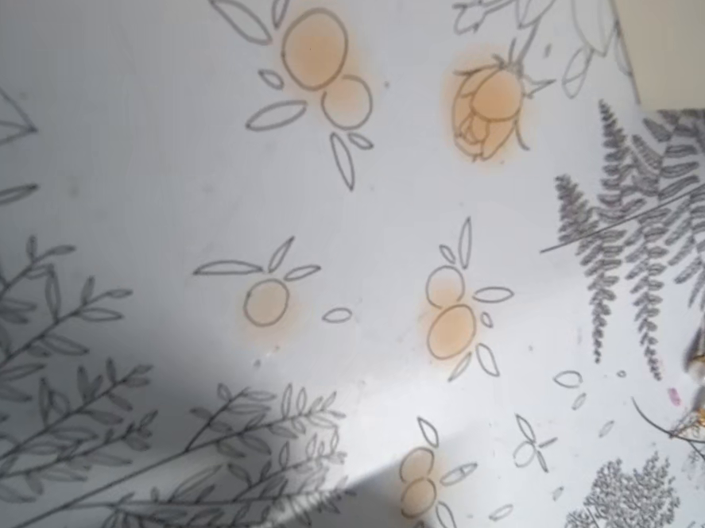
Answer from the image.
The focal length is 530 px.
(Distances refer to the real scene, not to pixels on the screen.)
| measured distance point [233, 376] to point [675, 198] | 0.123m. |
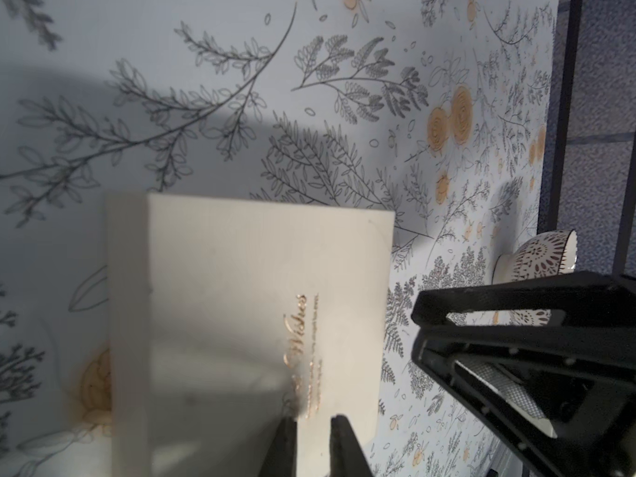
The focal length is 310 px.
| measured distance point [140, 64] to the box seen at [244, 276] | 0.064m. |
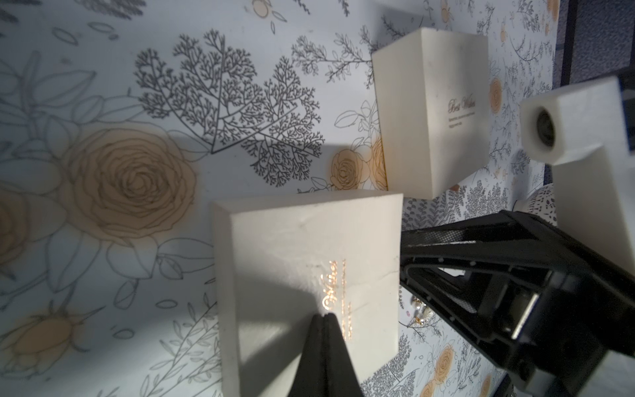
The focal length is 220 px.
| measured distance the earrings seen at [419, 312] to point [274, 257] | 0.192m. |
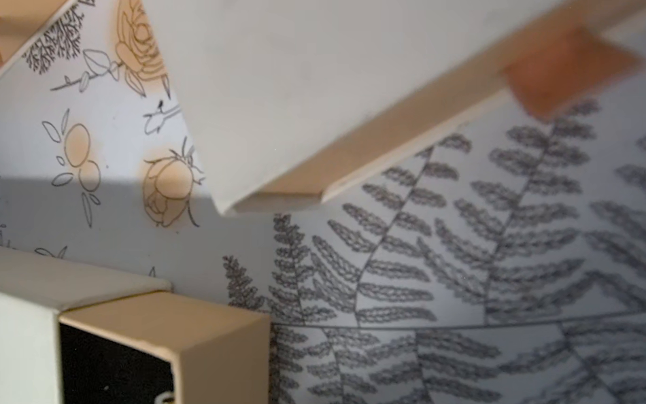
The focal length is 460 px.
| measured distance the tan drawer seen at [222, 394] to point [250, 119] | 0.050m. |
